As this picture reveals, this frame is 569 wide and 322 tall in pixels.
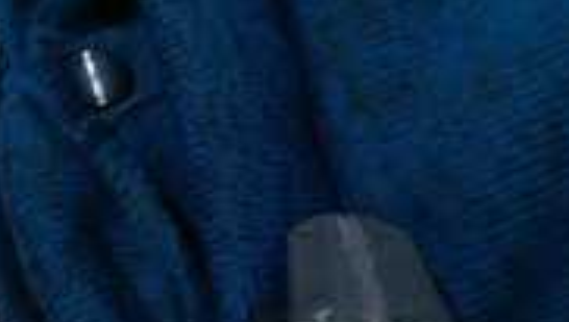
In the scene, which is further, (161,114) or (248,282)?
(161,114)

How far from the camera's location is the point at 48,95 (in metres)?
0.129

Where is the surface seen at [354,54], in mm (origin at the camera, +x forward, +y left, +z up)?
(137, -14, 21)

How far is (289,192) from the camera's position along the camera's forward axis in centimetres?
11.4

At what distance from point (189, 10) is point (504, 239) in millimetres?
66

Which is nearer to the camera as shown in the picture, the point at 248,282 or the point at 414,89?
the point at 248,282

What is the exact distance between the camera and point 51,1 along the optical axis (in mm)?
149

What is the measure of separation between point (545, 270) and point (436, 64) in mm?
49

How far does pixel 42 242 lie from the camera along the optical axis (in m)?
0.110

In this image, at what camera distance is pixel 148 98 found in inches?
5.17

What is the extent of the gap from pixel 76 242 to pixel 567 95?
9.2 centimetres

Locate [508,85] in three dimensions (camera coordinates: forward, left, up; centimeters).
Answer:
(12.8, -4.1, 1.4)

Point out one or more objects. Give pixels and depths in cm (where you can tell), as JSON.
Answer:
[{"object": "small dark button", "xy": [101, 79], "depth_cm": 13.1}, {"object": "knit", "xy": [554, 79]}]

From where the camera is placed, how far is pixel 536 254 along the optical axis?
102 mm

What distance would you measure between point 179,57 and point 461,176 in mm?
51

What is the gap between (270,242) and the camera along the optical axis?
4.25 inches

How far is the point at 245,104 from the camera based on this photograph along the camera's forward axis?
0.116m
